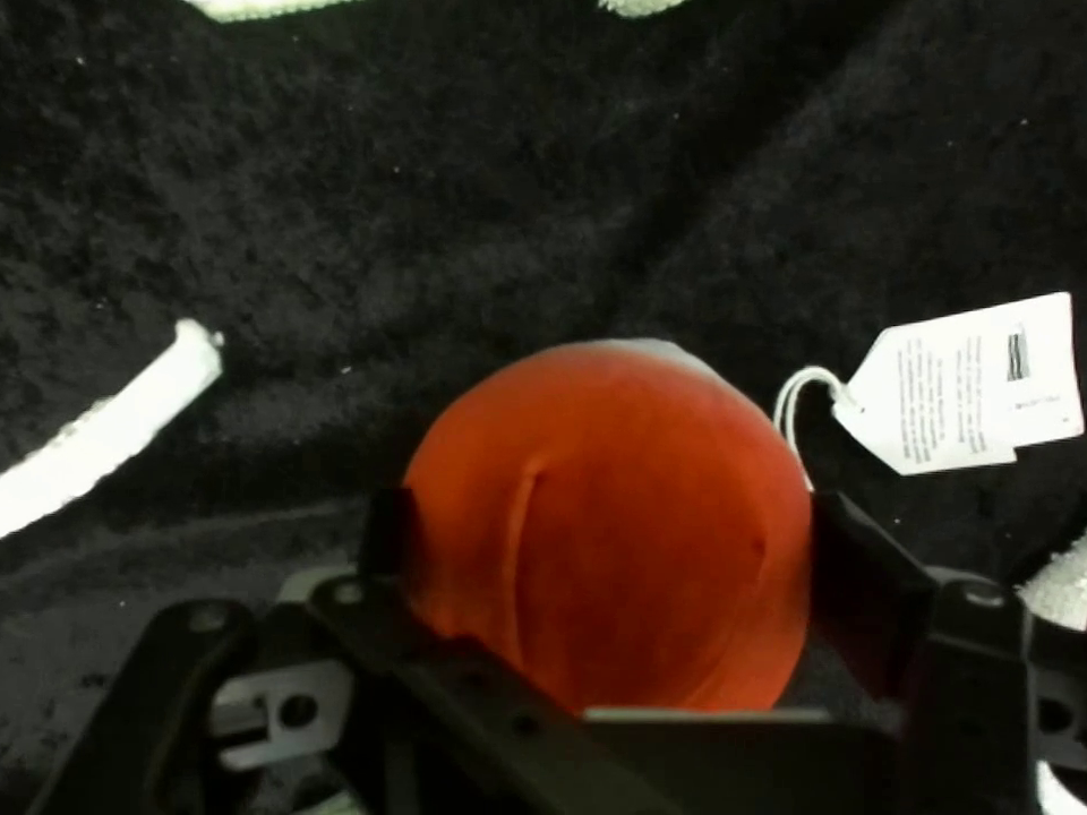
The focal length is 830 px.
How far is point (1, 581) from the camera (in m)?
0.205
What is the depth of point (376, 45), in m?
0.179
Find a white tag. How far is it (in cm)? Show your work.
Location: (968, 384)
Edge pixels: (837, 418), (1075, 368)
Apparent size = √((1075 − 837)² + (418 − 368)²) = 243 px
Physical size ≈ 5.1 cm
Distance = focal length × physical size ÷ apparent size = 830 × 5.1 ÷ 243 = 17.4 cm
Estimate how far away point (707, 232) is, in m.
0.182
